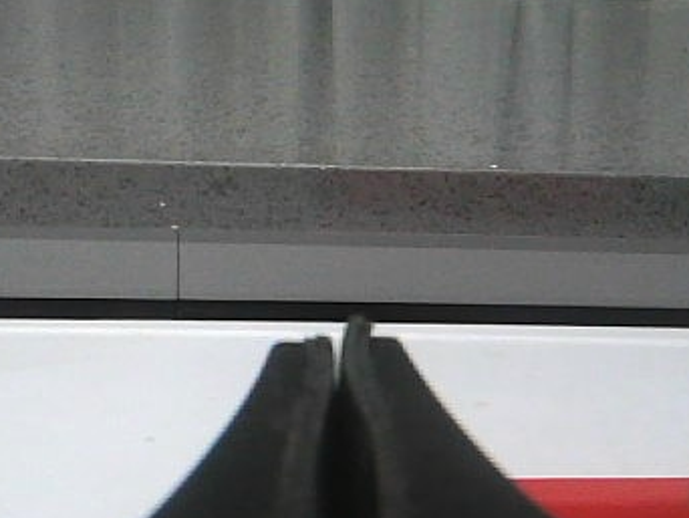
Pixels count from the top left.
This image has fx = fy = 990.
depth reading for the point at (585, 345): 579 millimeters
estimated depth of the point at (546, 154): 589 millimeters
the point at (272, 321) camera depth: 594 millimeters
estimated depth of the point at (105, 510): 432 millimeters
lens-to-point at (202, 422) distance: 495 millimeters
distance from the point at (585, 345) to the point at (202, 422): 227 millimeters
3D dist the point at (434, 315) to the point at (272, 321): 98 millimeters
